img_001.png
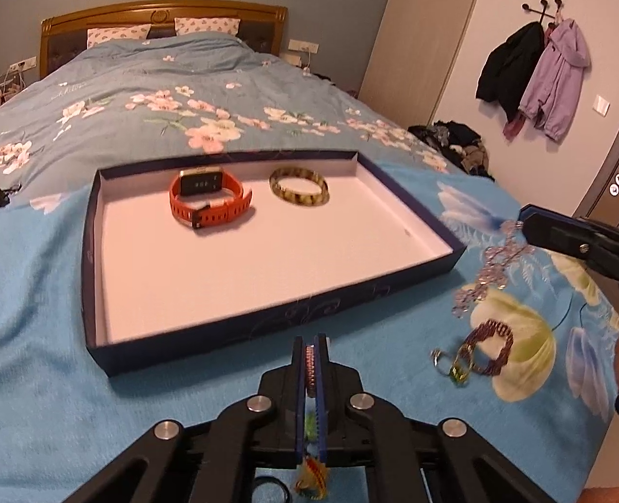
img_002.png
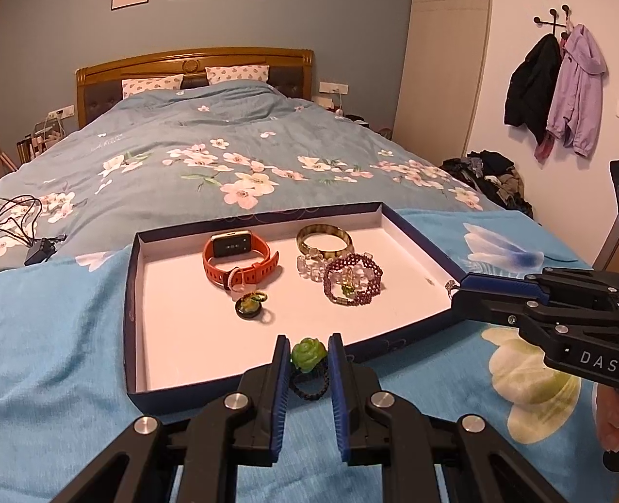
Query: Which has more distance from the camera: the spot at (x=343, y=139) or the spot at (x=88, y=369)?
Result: spot at (x=343, y=139)
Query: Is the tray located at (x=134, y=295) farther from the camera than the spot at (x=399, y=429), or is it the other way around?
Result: tray located at (x=134, y=295)
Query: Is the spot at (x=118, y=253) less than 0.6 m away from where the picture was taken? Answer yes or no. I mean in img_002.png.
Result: Yes.
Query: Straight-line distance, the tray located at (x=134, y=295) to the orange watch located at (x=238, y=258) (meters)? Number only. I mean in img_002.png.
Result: 0.113
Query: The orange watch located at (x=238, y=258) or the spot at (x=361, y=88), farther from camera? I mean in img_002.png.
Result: spot at (x=361, y=88)
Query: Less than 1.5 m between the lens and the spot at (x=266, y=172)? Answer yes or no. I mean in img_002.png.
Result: Yes.
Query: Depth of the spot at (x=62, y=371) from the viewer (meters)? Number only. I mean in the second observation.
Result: 0.154
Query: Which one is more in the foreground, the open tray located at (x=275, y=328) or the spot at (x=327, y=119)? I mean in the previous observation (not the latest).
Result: open tray located at (x=275, y=328)
